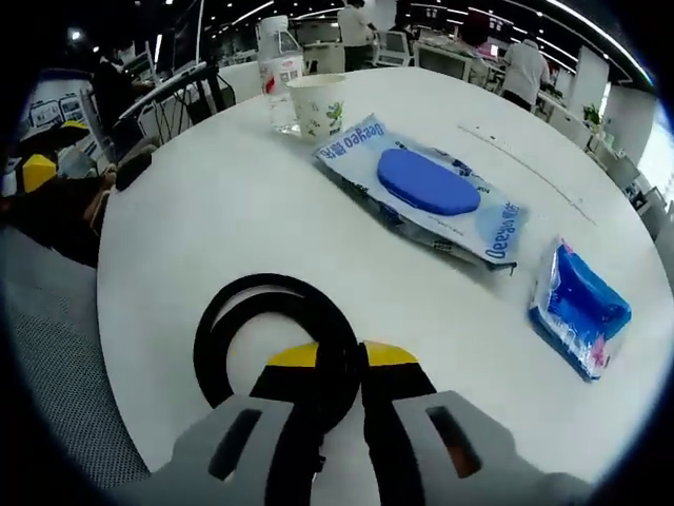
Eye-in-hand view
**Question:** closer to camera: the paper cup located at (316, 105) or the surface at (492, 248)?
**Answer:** surface at (492, 248)

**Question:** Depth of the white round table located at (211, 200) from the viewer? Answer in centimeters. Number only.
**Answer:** 20.2

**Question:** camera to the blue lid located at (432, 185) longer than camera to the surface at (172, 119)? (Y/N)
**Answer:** N.

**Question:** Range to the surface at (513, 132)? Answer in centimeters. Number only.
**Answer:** 31.3

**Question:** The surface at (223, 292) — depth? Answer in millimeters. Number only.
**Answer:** 138

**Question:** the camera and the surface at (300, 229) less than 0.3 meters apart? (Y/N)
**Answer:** Y.

